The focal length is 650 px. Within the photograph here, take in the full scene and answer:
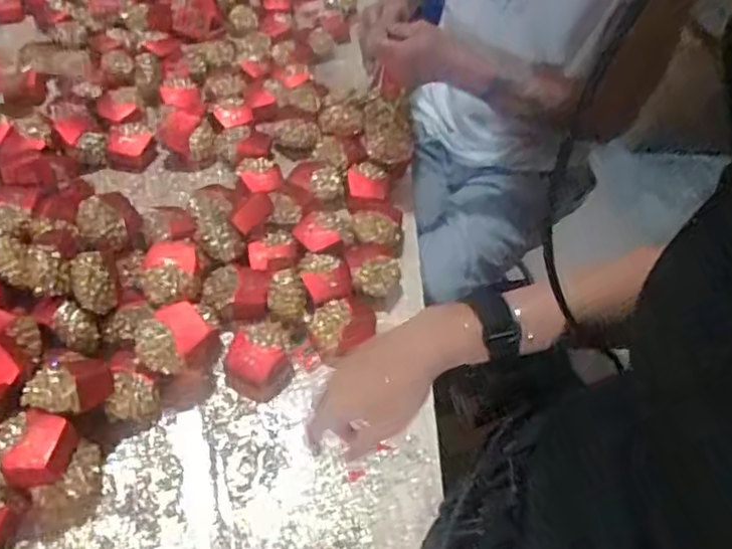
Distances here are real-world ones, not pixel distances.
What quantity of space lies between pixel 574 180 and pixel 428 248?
0.30 m

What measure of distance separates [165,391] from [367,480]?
25.4 centimetres

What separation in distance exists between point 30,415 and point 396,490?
39.2 cm

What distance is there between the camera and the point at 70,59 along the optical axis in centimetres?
110.7

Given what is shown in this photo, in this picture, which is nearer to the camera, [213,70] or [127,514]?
[127,514]

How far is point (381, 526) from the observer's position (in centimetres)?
69.6

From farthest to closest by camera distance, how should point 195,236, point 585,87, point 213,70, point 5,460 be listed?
point 213,70 > point 585,87 > point 195,236 > point 5,460

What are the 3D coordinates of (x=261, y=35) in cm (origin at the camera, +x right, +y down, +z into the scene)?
(-19.9, -45.7, 124.1)

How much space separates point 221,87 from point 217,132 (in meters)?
0.16

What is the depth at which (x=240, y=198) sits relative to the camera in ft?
3.05

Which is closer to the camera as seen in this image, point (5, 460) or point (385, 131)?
point (5, 460)

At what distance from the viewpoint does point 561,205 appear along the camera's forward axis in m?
1.14

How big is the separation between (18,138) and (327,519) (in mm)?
688

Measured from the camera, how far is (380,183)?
1006 millimetres

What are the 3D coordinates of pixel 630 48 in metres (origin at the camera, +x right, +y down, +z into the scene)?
(0.389, -0.333, 0.997)

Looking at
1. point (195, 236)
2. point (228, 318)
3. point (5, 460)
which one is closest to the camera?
point (5, 460)

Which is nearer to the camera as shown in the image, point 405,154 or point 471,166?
point 405,154

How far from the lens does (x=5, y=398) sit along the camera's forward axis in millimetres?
648

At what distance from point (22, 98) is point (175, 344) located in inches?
20.95

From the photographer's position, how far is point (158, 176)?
0.99 meters

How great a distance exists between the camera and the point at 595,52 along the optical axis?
0.98 meters

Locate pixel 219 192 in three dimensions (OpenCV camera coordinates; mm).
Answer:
(-208, -116, 917)

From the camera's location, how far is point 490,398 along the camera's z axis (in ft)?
1.59
